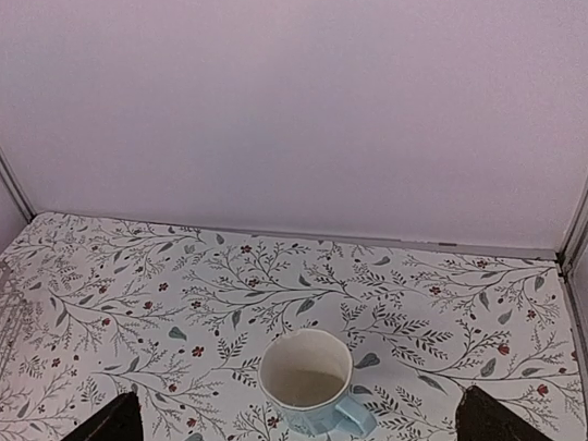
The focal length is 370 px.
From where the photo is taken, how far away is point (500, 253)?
0.52 metres

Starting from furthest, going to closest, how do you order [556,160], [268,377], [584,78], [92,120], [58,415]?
[92,120] → [556,160] → [58,415] → [584,78] → [268,377]

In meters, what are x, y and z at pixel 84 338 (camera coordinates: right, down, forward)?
(-0.319, 0.178, 0.484)

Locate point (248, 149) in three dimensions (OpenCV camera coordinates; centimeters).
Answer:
(-6.7, -10.5, 54.3)

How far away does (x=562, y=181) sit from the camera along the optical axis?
43.7cm

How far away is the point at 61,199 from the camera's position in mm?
749

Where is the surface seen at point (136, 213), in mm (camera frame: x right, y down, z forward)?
(-318, -14, 705)

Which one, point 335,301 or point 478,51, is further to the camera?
point 335,301

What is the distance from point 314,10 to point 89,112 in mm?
424

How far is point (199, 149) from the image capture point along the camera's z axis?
0.56 meters

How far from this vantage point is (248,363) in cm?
43.3

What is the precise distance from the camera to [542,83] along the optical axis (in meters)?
0.37

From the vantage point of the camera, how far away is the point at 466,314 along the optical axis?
441 mm

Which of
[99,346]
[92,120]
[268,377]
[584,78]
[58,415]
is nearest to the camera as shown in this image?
[268,377]

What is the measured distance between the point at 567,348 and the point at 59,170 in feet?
3.13

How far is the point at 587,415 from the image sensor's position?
0.29 meters

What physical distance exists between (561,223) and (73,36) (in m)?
0.83

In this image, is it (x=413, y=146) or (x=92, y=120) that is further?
(x=92, y=120)

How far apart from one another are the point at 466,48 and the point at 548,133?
16.2cm

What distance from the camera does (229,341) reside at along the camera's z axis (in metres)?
0.46

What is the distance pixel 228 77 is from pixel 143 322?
1.208 ft

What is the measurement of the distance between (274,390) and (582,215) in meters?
0.50

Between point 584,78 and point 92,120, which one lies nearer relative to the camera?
point 584,78
